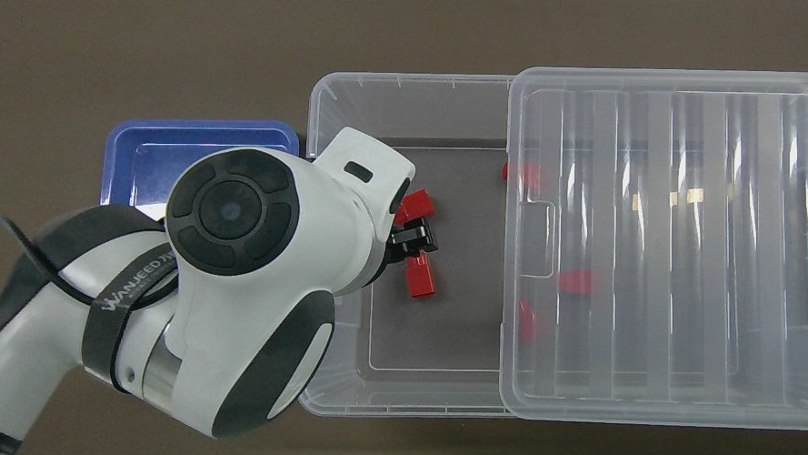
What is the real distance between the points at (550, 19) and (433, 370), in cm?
52.2
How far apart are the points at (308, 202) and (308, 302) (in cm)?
6.6
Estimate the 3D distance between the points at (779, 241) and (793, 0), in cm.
42.8
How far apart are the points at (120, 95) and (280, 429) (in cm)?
52.4
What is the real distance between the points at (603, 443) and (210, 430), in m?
0.582
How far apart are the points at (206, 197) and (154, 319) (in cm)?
8.5
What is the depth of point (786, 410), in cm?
65.7
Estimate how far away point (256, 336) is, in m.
0.353
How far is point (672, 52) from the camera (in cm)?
88.8
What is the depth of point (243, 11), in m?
0.893
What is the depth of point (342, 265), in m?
0.399
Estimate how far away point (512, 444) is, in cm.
83.1
